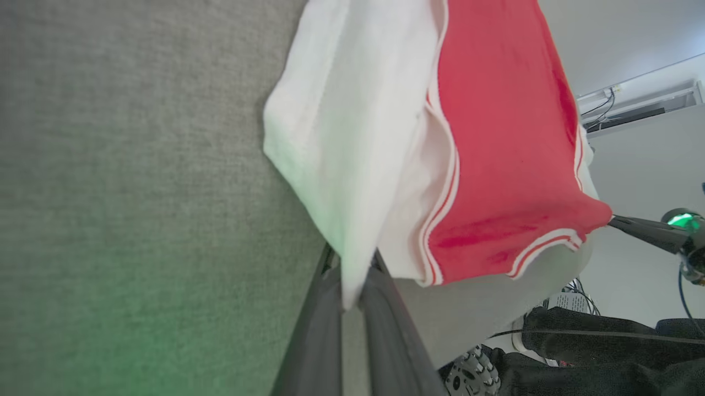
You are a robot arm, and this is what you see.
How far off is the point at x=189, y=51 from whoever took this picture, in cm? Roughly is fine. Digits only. 10
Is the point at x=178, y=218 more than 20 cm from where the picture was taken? no
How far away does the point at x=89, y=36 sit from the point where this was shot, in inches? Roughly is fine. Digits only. 3
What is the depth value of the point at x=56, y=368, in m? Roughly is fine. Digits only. 0.08
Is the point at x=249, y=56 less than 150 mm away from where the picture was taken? yes
